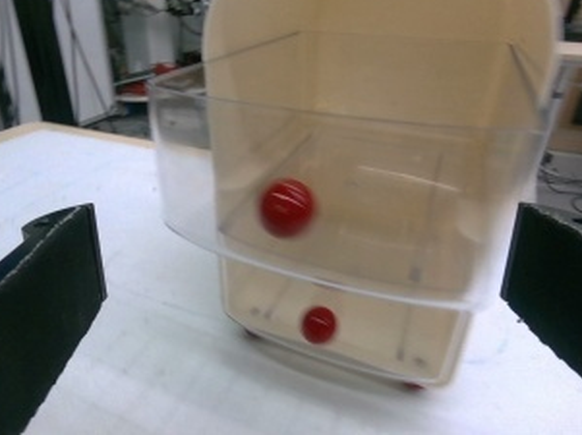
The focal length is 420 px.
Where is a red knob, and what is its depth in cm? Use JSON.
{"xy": [287, 207], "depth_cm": 11.8}
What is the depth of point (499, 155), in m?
0.11
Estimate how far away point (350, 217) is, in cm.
12.8
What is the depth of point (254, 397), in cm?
21.7
